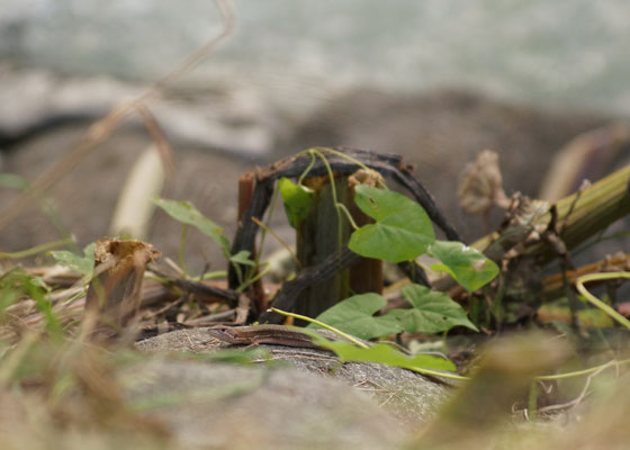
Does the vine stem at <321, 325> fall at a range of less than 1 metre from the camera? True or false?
True
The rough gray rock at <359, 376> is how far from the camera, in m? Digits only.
0.547
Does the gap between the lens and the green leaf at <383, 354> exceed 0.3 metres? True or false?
True
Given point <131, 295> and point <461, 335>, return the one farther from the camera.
point <461, 335>
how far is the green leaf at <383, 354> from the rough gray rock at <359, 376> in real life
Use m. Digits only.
0.084
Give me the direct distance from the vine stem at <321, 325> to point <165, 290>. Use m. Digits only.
0.153
